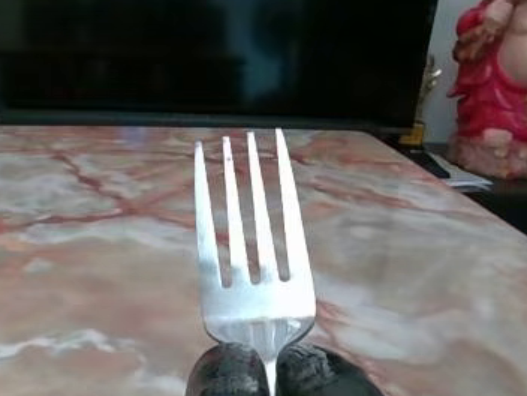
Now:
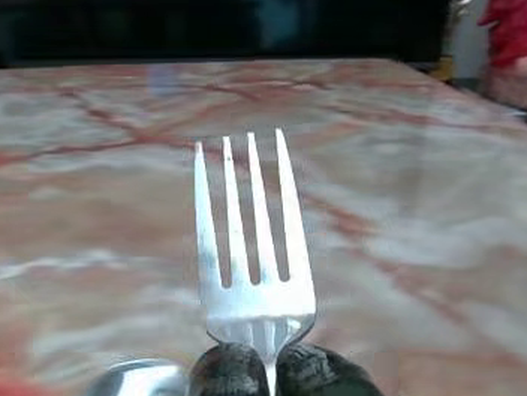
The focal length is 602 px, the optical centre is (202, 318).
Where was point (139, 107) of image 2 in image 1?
[128, 175]
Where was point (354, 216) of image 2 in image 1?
[327, 304]
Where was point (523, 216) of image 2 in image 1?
[481, 309]
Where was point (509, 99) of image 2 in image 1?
[477, 167]
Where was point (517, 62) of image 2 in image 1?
[483, 132]
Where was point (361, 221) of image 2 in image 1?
[334, 309]
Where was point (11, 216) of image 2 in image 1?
[5, 291]
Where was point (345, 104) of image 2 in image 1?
[322, 181]
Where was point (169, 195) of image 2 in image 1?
[156, 274]
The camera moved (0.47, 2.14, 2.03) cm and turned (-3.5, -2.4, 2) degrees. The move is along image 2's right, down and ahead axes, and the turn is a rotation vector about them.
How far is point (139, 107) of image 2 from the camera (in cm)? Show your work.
In image 1: (128, 175)
Lens distortion: small
Without the rotation = (128, 175) rotated by (3.5, 2.4, -2) degrees = (147, 139)
Shift in y = 139 − 107 = 32 px
Pixels from centre = 139 − 318 = -179 px
Depth = (focal length × move down − pixels from centre × move ahead) / shift = (602 × 2.14 − (-179) × 2.03) / 32 = (1288.28 − (-363.37)) / 32 = 1651.65 / 32 = 51.6 cm
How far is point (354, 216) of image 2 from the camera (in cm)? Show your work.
In image 1: (327, 304)
Lens distortion: small
Without the rotation = (327, 304) rotated by (3.5, 2.4, -2) degrees = (353, 262)
Shift in y = 262 − 216 = 46 px
Pixels from centre = 262 − 318 = -56 px
Depth = (focal length × move down − pixels from centre × move ahead) / shift = (602 × 2.14 − (-56) × 2.03) / 46 = (1288.28 − (-113.68)) / 46 = 1401.96 / 46 = 30.5 cm
